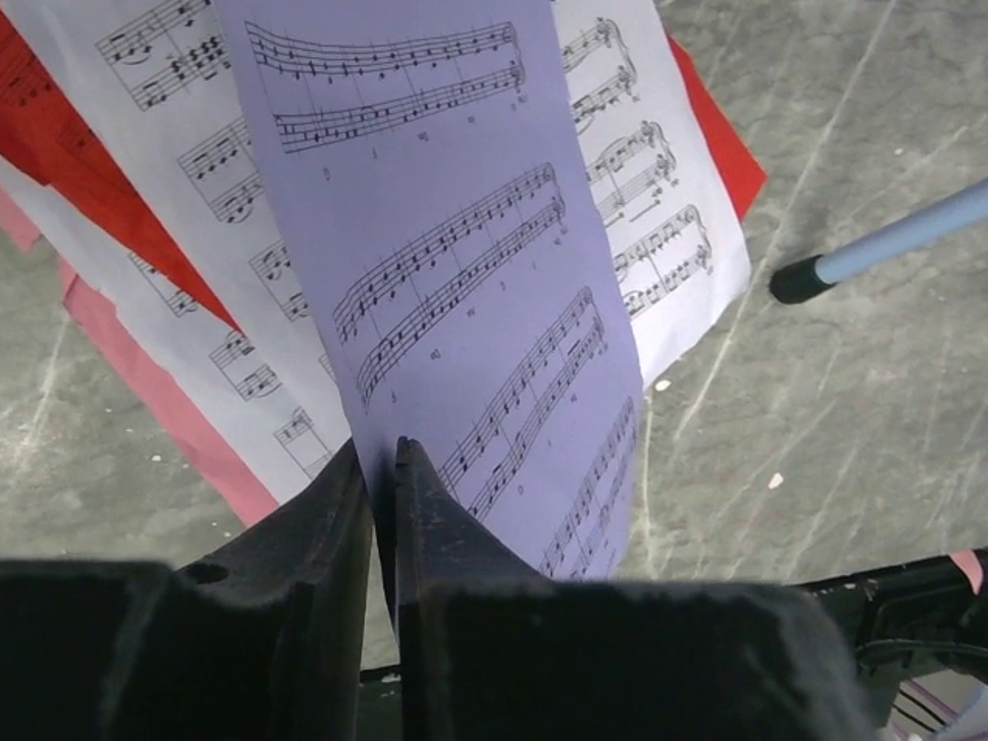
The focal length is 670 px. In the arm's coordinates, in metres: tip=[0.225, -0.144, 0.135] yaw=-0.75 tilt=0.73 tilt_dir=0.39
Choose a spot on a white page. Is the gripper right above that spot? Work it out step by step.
White page: at (407, 98)
Going straight down, the gripper lands at: (289, 350)
Offset right in the picture ≈ 0.026 m
Offset up in the picture ≈ 0.084 m
Picture right, in the arm's axes = (cos(yaw), sin(yaw)) = (cos(-0.75), sin(-0.75)) = (0.732, -0.682)
Picture up, in the arm's axes = (-sin(yaw), cos(yaw)) = (0.682, 0.732)
Move = offset right × picture right + offset up × picture up = 0.026 × (0.732, -0.682) + 0.084 × (0.682, 0.732) = (0.076, 0.044) m
Target = tip + move = (0.225, -0.144) + (0.076, 0.044) = (0.301, -0.100) m
Distance to move = √(0.076² + 0.044²) = 0.088 m
Lined up (within 0.02 m)? 0.088 ≥ 0.02, so no
